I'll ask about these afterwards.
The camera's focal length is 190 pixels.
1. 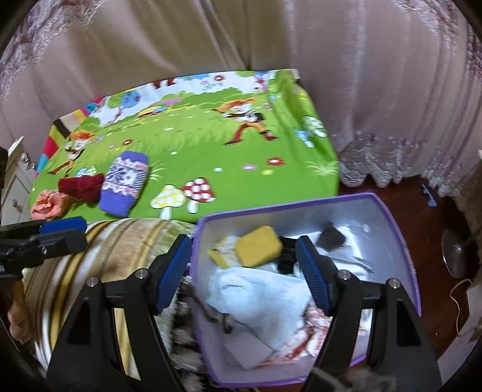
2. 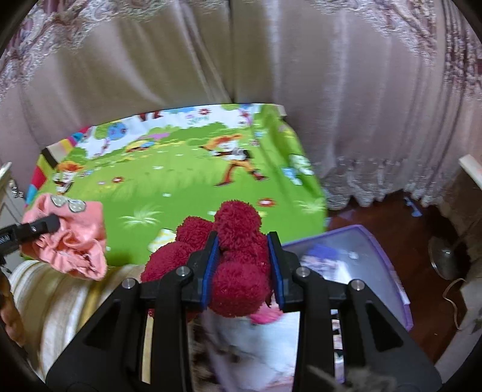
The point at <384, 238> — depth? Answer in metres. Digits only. 0.958
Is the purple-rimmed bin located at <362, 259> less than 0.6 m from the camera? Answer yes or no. yes
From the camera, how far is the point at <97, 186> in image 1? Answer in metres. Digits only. 0.290
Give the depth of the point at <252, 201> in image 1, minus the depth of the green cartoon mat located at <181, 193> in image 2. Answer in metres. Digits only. -0.104
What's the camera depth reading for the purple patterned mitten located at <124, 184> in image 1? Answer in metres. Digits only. 0.282
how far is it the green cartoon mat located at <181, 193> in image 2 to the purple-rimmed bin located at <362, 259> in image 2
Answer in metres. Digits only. 0.414
